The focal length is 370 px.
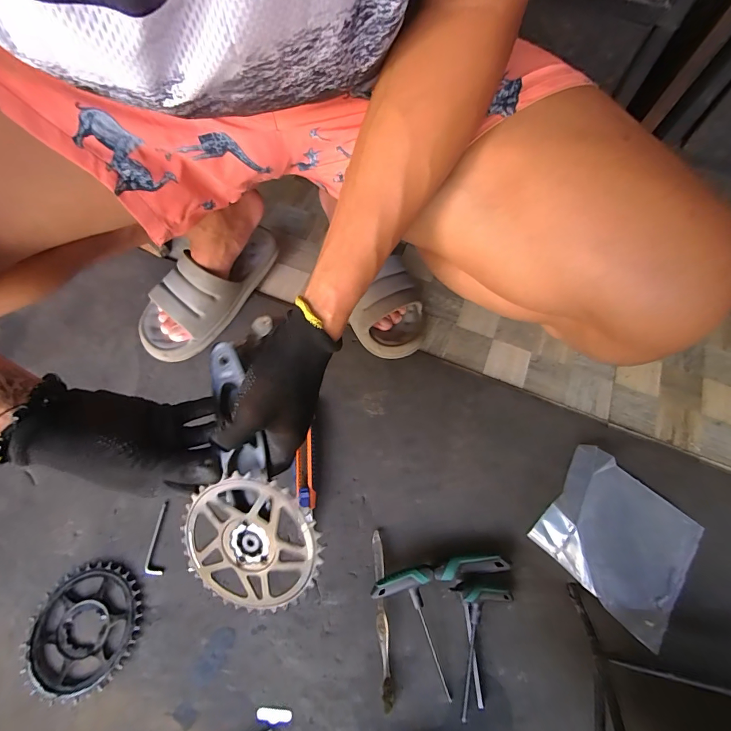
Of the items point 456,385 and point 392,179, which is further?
point 456,385

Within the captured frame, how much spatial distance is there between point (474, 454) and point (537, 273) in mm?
327

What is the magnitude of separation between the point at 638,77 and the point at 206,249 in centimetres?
64.9

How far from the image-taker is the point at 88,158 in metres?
0.32

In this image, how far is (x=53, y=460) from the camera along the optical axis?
0.27m

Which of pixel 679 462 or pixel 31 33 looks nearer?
pixel 31 33

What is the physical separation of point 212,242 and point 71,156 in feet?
0.68

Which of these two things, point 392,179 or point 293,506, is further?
point 293,506

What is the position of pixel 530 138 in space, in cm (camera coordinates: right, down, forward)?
(11.9, -16.5, 26.9)

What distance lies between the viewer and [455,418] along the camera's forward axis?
1.815 feet

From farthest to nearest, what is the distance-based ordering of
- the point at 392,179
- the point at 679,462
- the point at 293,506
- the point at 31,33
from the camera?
the point at 679,462 → the point at 293,506 → the point at 392,179 → the point at 31,33

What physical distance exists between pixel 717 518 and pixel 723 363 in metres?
0.26

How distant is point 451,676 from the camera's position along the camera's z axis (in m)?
0.43

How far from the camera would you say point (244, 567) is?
1.139ft

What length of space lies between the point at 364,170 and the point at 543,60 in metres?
0.18

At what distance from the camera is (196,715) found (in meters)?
0.41

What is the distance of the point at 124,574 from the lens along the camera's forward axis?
45.9 cm

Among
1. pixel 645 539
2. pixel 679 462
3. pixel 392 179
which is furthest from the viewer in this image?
pixel 679 462

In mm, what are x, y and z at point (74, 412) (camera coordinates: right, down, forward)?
(-221, 36, 281)

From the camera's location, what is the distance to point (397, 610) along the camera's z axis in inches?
17.77

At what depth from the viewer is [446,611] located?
17.96 inches

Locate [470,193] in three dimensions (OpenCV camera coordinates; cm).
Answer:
(8.3, -13.6, 29.3)

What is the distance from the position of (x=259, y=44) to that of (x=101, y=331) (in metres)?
0.55
